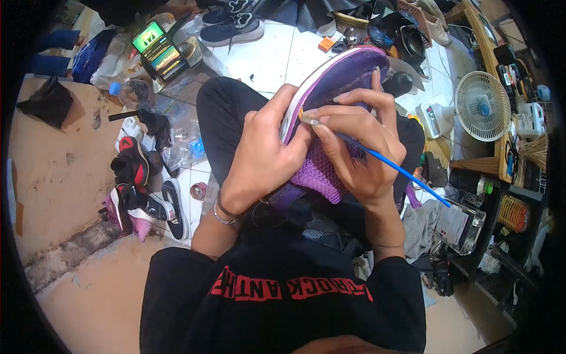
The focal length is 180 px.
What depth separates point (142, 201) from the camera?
571 millimetres

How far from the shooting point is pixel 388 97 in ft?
0.429

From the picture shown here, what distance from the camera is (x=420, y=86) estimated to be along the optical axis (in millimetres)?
353

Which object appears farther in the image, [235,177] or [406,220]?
[406,220]

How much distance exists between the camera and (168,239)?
0.651 m

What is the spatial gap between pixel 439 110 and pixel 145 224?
1.147 meters

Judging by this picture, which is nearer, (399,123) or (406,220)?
(399,123)

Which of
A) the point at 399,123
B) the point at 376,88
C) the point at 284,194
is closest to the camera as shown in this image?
the point at 376,88

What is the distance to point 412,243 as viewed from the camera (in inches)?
20.93

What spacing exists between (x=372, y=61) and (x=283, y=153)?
0.138m

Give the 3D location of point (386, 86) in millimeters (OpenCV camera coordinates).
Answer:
(313, -265, 441)

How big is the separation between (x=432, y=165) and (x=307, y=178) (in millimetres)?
540

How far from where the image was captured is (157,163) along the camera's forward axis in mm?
592

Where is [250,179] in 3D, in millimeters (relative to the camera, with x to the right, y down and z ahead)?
(-34, 6, 182)

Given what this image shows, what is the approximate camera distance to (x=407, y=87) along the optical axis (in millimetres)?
376

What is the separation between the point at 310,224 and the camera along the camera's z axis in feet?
1.122

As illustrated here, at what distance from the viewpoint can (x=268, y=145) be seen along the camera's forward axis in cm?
17.1

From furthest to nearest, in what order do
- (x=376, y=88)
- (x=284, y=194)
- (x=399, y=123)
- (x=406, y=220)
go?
(x=406, y=220) → (x=399, y=123) → (x=284, y=194) → (x=376, y=88)

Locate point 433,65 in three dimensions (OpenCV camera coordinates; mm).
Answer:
(632, -460, 459)

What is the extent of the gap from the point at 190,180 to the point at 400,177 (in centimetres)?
68.9

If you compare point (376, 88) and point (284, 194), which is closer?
point (376, 88)

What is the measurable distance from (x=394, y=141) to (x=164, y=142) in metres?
0.690

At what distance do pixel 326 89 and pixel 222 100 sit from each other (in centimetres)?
27.8
